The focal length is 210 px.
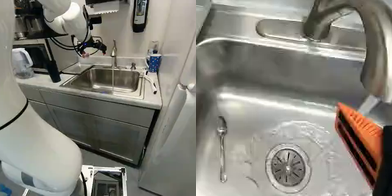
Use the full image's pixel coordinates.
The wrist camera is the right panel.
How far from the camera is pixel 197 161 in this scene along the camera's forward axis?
51.6cm

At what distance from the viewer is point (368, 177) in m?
0.153

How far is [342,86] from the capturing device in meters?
0.539

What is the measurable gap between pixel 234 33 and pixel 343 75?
269 millimetres

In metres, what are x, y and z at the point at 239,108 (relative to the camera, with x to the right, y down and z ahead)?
(-0.154, 0.029, 0.583)

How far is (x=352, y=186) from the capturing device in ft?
1.877

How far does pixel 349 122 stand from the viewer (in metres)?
0.170

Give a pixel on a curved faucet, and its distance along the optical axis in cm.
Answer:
[383, 41], 22.5 cm

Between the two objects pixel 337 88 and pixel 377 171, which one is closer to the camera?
pixel 377 171

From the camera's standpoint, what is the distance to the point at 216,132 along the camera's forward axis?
55.2cm

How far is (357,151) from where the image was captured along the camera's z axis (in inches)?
6.45

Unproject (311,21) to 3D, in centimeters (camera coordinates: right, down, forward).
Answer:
(3.4, -15.4, 41.3)

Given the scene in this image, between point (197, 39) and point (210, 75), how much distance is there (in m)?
0.118

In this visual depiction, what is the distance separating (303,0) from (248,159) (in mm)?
419

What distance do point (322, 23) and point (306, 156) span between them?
1.132 feet

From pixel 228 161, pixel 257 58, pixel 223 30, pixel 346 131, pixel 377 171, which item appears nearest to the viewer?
pixel 377 171

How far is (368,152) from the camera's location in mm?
148

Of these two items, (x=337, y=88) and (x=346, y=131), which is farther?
(x=337, y=88)
